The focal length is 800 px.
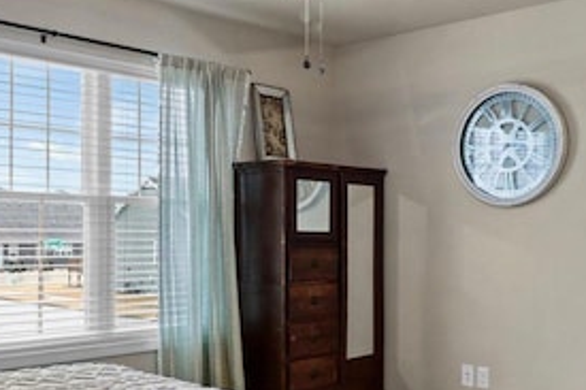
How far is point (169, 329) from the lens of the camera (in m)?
4.10

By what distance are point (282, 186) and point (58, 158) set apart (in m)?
1.17

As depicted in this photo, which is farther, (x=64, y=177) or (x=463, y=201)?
(x=463, y=201)

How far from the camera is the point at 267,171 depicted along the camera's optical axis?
172 inches

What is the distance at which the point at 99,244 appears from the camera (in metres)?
4.04

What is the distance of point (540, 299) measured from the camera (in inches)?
172

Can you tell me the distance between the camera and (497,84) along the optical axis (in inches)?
179

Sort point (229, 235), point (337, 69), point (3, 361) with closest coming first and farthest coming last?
point (3, 361) < point (229, 235) < point (337, 69)

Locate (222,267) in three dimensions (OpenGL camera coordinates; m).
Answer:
(-0.38, -0.39, -4.30)

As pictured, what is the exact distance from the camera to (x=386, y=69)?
5063 millimetres

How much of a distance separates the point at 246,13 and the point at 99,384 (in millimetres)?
2486

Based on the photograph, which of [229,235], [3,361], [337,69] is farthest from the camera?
[337,69]

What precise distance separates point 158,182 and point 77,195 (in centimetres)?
43

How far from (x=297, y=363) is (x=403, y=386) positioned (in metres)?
0.93

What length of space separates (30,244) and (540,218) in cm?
266

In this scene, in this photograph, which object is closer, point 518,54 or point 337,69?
point 518,54

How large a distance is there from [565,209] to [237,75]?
1.95 meters

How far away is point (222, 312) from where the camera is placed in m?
4.28

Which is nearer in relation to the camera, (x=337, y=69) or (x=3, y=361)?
(x=3, y=361)

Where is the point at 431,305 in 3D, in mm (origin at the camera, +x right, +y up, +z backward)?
(831, -667, -4814)

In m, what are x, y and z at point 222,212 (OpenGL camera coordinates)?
(-0.39, -0.09, -4.35)

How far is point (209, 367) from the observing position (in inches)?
167

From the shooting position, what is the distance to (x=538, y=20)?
4.39m
